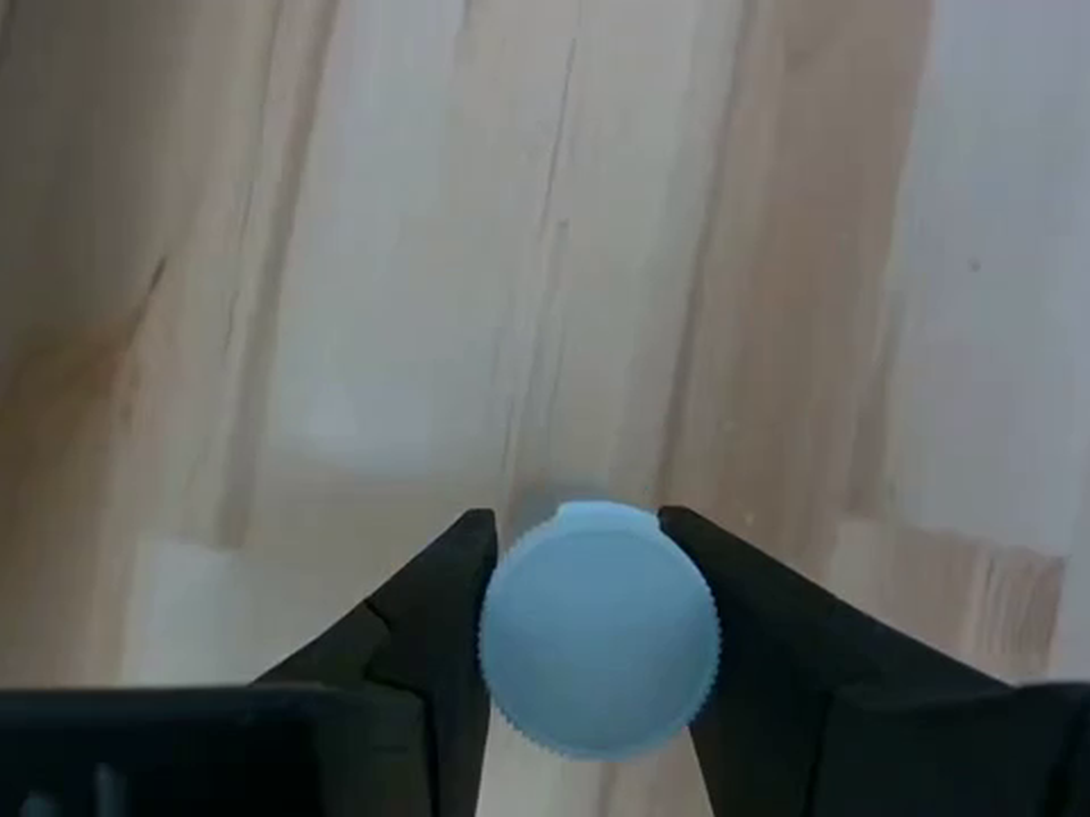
What would you say the width of the white cap at [598, 616] is? -> About 0.025 meters across.
